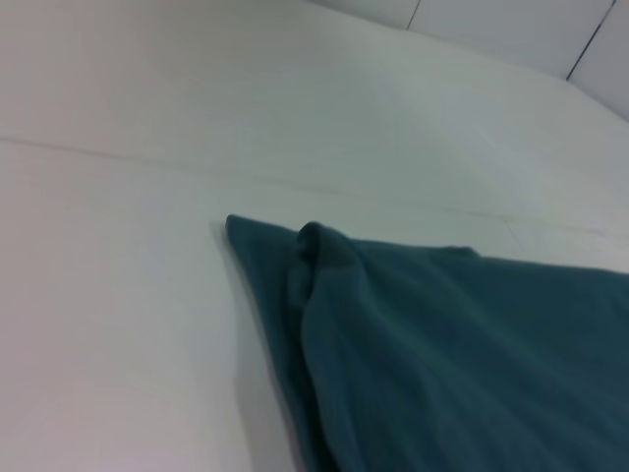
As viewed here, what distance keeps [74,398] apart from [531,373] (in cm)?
23.6

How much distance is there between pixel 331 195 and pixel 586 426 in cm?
22.5

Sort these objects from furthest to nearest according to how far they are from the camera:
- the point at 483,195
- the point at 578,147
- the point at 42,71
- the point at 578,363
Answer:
the point at 578,147 > the point at 483,195 > the point at 42,71 > the point at 578,363

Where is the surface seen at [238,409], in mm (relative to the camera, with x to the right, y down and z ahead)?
(-29, 72, 253)

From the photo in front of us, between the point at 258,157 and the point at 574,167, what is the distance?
0.46 m

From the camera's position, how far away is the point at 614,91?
1.12 metres

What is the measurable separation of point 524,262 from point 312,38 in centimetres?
47.0

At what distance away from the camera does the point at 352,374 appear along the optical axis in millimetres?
274

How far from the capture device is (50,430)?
8.52 inches

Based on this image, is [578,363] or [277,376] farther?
[578,363]

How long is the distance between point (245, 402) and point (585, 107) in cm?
98.4

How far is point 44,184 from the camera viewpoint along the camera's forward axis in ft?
1.09

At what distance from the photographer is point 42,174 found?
339 millimetres

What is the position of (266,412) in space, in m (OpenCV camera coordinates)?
(-0.018, 0.074, 0.257)

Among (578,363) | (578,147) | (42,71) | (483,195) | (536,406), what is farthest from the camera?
(578,147)

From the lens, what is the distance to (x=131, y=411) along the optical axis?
0.23 m

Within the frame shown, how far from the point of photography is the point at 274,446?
0.802 feet

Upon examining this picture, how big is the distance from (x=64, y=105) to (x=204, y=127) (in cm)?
10.1

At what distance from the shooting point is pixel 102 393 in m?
0.24

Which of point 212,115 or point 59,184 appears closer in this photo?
point 59,184

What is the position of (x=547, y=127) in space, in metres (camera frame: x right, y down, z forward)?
(0.336, -0.158, 0.845)

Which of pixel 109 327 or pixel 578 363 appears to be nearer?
pixel 109 327

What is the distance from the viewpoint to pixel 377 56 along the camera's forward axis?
0.83 meters
